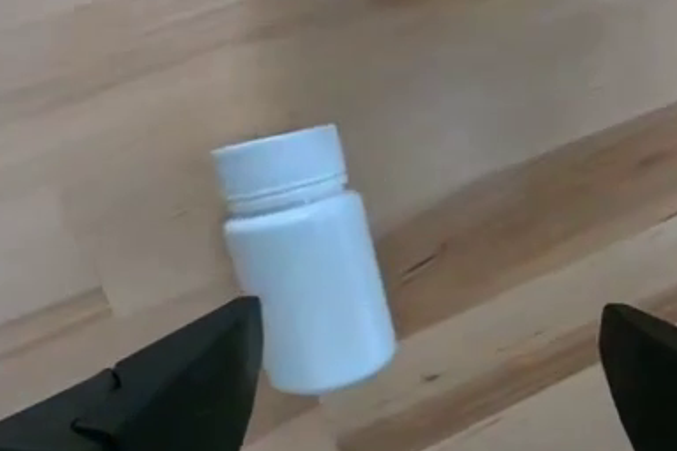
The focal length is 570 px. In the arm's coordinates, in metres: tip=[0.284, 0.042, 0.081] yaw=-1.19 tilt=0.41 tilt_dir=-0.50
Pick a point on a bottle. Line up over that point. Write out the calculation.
Bottle: at (297, 228)
Spot straight below the gripper: (366, 284)
Gap right in the picture ~ -0.019 m
Gap up in the picture ~ 0.017 m
Picture right, in the arm's axes = (cos(yaw), sin(yaw)) = (cos(-1.19), sin(-1.19)) = (0.372, -0.928)
Picture up, in the arm's axes = (-sin(yaw), cos(yaw)) = (0.928, 0.372)
Move = gap right * picture right + gap up * picture up = -0.019 * (0.372, -0.928) + 0.017 * (0.928, 0.372) = (0.009, 0.024) m
Goal = tip + move = (0.284, 0.042) + (0.009, 0.024) = (0.293, 0.066) m
Distance to move = sqrt(0.009**2 + 0.024**2) = 0.026 m
Lined up before moving (within 0.02 m)? 0.026 >= 0.02, so no
